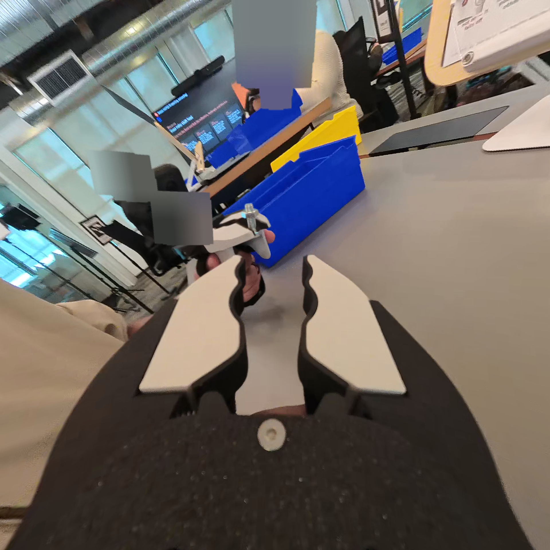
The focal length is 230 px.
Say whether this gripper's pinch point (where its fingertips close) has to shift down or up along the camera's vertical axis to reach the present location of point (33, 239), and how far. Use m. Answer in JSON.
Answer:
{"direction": "up", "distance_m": 0.546}

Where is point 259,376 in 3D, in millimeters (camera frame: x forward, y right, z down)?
(267, -18, 117)

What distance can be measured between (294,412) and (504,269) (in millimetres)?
229

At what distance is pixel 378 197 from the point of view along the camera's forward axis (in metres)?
0.426

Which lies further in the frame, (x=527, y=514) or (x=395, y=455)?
(x=527, y=514)

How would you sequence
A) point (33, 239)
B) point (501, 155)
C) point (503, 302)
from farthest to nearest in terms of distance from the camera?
1. point (33, 239)
2. point (501, 155)
3. point (503, 302)

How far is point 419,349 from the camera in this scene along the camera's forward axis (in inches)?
2.88

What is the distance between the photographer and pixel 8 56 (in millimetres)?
2210

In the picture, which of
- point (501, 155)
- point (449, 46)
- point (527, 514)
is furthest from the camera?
point (501, 155)

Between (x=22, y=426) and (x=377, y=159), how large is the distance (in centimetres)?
71.8

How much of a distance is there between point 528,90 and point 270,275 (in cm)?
57.1

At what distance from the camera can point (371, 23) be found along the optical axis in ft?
14.418

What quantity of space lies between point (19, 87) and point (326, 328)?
5.031 meters

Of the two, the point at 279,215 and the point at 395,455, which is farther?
the point at 279,215

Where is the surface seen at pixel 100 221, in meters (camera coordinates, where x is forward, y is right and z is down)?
(2.508, -1.894, -0.587)

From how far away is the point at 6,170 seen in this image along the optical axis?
334.9cm

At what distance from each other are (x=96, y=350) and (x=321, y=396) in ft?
1.063

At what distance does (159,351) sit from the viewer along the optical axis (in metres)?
0.071

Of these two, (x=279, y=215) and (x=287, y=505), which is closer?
(x=287, y=505)

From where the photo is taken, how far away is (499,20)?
25.4 cm

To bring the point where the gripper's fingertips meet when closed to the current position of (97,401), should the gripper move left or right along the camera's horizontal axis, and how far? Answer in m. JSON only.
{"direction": "left", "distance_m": 0.044}

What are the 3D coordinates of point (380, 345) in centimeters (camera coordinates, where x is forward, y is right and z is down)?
(7.4, 3.4, 2.3)

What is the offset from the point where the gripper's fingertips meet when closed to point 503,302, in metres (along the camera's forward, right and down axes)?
(0.045, 0.187, 0.032)

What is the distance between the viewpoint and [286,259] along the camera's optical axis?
0.439 metres

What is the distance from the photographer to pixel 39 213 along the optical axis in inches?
143.89

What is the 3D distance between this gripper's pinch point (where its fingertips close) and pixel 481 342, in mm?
173

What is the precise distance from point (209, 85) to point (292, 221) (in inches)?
159.07
